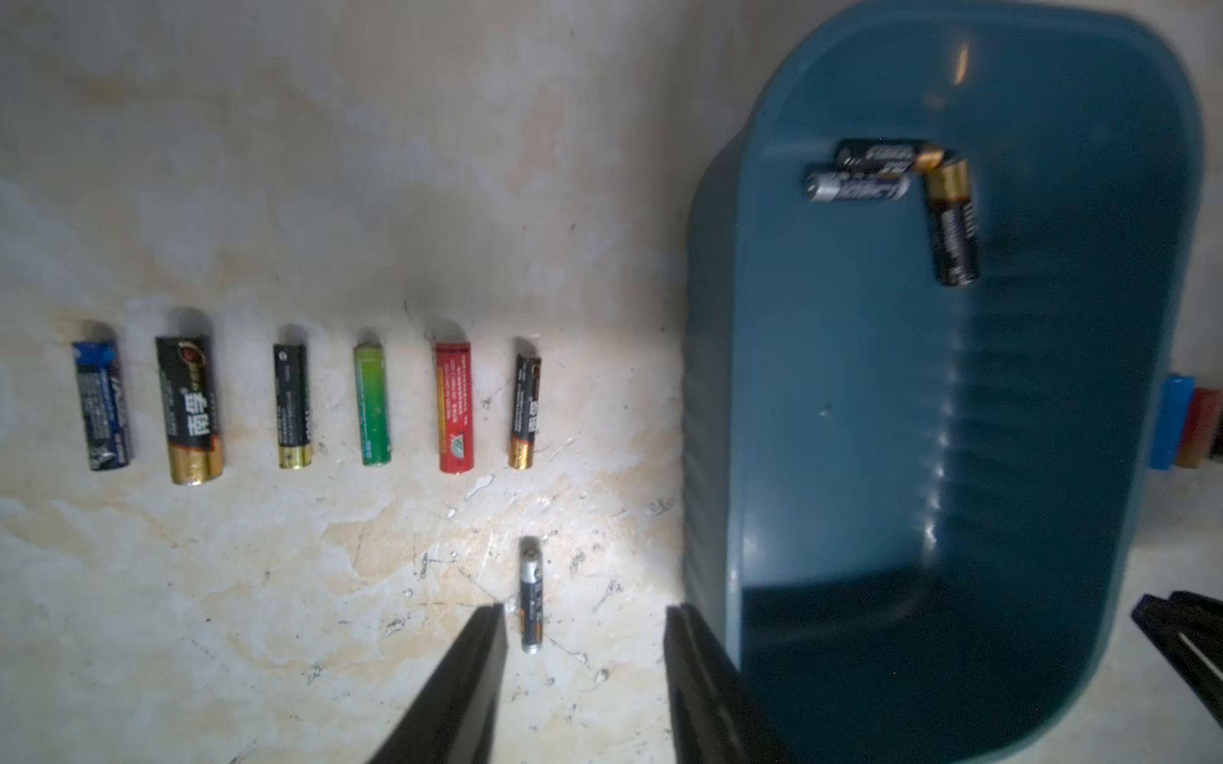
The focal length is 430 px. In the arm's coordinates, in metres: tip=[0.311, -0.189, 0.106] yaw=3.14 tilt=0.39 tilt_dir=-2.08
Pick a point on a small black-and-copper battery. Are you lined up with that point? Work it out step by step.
Small black-and-copper battery: pixel (524, 425)
Spot straight below the gripper: (555, 478)
Gap right in the picture ~ -0.013 m
Gap up in the picture ~ 0.024 m
Picture right, in the arm's axes = (cos(yaw), sin(yaw)) = (cos(3.14), sin(3.14)) = (-1.000, 0.002)
Picture up, in the arm's axes = (-sin(yaw), cos(yaw)) = (-0.002, -1.000)
Move = gap right * picture right + gap up * picture up = -0.013 * (-1.000, 0.002) + 0.024 * (-0.002, -1.000) = (0.013, -0.024) m
Goal = tip + move = (0.311, -0.189) + (0.013, -0.024) = (0.324, -0.213) m
Distance to move = sqrt(0.013**2 + (-0.024)**2) = 0.027 m
Lined up (within 0.02 m)? 0.027 >= 0.02, so no
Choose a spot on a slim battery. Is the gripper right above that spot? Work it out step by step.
Slim battery: pixel (99, 386)
Spot straight below the gripper: (555, 478)
Gap right in the picture ~ -0.153 m
Gap up in the picture ~ 0.044 m
Picture right, in the arm's axes = (cos(yaw), sin(yaw)) = (cos(3.14), sin(3.14)) = (-1.000, 0.002)
Picture up, in the arm's axes = (-sin(yaw), cos(yaw)) = (-0.002, -1.000)
Move = gap right * picture right + gap up * picture up = -0.153 * (-1.000, 0.002) + 0.044 * (-0.002, -1.000) = (0.153, -0.044) m
Goal = tip + move = (0.311, -0.189) + (0.153, -0.044) = (0.464, -0.233) m
Distance to move = sqrt(0.153**2 + (-0.044)**2) = 0.159 m
Lined up (within 0.02 m)? 0.159 >= 0.02, so no
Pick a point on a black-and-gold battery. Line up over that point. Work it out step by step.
Black-and-gold battery: pixel (286, 354)
Spot straight below the gripper: (555, 478)
Gap right in the picture ~ -0.094 m
Gap up in the picture ~ 0.053 m
Picture right, in the arm's axes = (cos(yaw), sin(yaw)) = (cos(3.14), sin(3.14)) = (-1.000, 0.002)
Picture up, in the arm's axes = (-sin(yaw), cos(yaw)) = (-0.002, -1.000)
Move = gap right * picture right + gap up * picture up = -0.094 * (-1.000, 0.002) + 0.053 * (-0.002, -1.000) = (0.094, -0.053) m
Goal = tip + move = (0.311, -0.189) + (0.094, -0.053) = (0.405, -0.242) m
Distance to move = sqrt(0.094**2 + (-0.053)**2) = 0.108 m
Lined up to begin with (within 0.02 m)? 0.108 >= 0.02, so no
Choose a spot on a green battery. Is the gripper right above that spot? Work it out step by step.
Green battery: pixel (367, 354)
Spot straight below the gripper: (555, 478)
Gap right in the picture ~ -0.068 m
Gap up in the picture ~ 0.052 m
Picture right, in the arm's axes = (cos(yaw), sin(yaw)) = (cos(3.14), sin(3.14)) = (-1.000, 0.002)
Picture up, in the arm's axes = (-sin(yaw), cos(yaw)) = (-0.002, -1.000)
Move = gap right * picture right + gap up * picture up = -0.068 * (-1.000, 0.002) + 0.052 * (-0.002, -1.000) = (0.068, -0.052) m
Goal = tip + move = (0.311, -0.189) + (0.068, -0.052) = (0.379, -0.241) m
Distance to move = sqrt(0.068**2 + (-0.052)**2) = 0.086 m
Lined up (within 0.02 m)? 0.086 >= 0.02, so no
